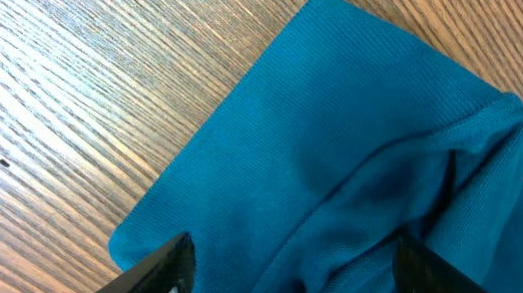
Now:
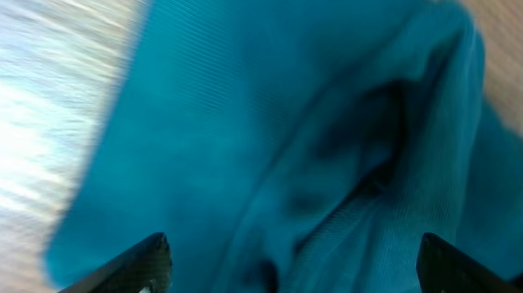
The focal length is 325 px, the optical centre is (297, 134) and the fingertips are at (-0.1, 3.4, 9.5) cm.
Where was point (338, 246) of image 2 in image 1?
[368, 281]
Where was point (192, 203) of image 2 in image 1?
[253, 214]
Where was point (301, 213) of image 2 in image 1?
[342, 245]
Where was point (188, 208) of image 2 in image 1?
[249, 218]
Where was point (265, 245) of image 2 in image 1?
[303, 266]
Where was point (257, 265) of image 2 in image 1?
[290, 281]
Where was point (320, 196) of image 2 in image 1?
[363, 233]
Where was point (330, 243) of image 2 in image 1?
[362, 277]
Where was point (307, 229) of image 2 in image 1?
[344, 260]
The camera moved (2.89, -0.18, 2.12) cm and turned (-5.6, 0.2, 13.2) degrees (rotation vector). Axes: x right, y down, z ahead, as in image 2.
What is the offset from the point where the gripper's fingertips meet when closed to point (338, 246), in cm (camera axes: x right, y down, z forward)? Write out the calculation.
Same point in image 1: (368, 281)
Lens distortion: small
Corrected for the turn = (368, 281) rotated by (5.6, -0.2, -13.2) degrees = (391, 225)
Shift in x = 391 - 338 = 53 px
Pixels from centre = 391 - 297 = 94 px
Depth = (focal length * move right - pixels from centre * move ahead) / shift = (325 * 2.89 - 94 * 2.12) / 53 = (939.25 - 199.28) / 53 = 739.97 / 53 = 14.0 cm
Right of the camera = (x - centre x) * depth / focal length = (338 - 297) * 14.0 / 325 = 1.8 cm
Down from the camera = (y - centre y) * depth / focal length = (246 - 134) * 14.0 / 325 = 4.8 cm
From the fingertips = (right, down, depth) - fingertips = (1.8, 4.8, 14.0) - (-0.1, 3.4, 9.5) = (1.9, 1.4, 4.5) cm
Between the fingers? no
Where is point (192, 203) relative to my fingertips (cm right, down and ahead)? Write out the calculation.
Same point in image 1: (253, 214)
Lens distortion: small
Corrected for the turn = (253, 214) rotated by (5.6, -0.2, -13.2) degrees = (268, 189)
Shift in x = 268 - 192 = 76 px
Pixels from centre = 268 - 297 = -29 px
Depth = (focal length * move right - pixels from centre * move ahead) / shift = (325 * 2.89 - (-29) * 2.12) / 76 = (939.25 - (-61.48)) / 76 = 1000.73 / 76 = 13.2 cm
Right of the camera = (x - centre x) * depth / focal length = (192 - 297) * 13.2 / 325 = -4.3 cm
Down from the camera = (y - centre y) * depth / focal length = (203 - 134) * 13.2 / 325 = 2.8 cm
From the fingertips = (right, down, depth) - fingertips = (-4.3, 2.8, 13.2) - (-0.1, 3.4, 9.5) = (-4.2, -0.6, 3.7) cm
Between the fingers? no
